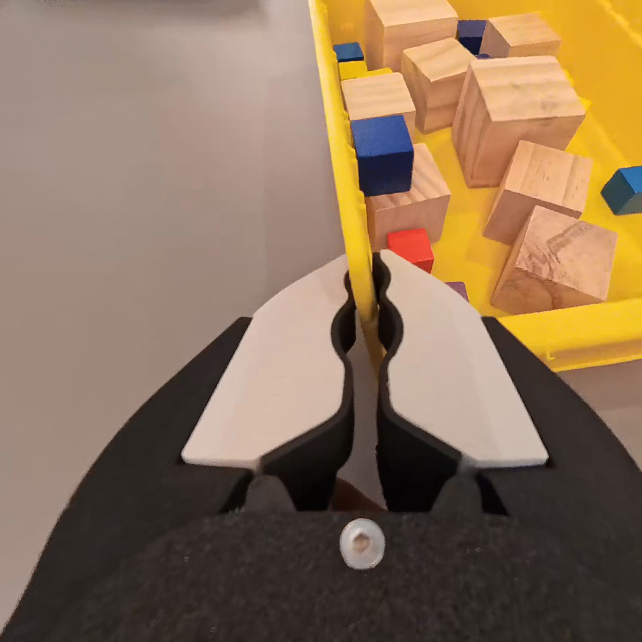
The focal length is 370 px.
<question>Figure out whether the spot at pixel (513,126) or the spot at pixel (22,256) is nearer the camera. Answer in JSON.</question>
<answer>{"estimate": "spot at pixel (513,126)"}</answer>
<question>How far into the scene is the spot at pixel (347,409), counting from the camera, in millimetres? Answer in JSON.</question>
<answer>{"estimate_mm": 74}</answer>
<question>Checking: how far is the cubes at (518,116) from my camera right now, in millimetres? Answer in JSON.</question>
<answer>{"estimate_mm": 171}</answer>
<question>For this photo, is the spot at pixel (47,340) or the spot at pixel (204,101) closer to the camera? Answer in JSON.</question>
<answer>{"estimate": "spot at pixel (47,340)"}</answer>
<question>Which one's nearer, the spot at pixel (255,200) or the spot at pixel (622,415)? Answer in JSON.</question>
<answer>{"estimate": "spot at pixel (622,415)"}</answer>
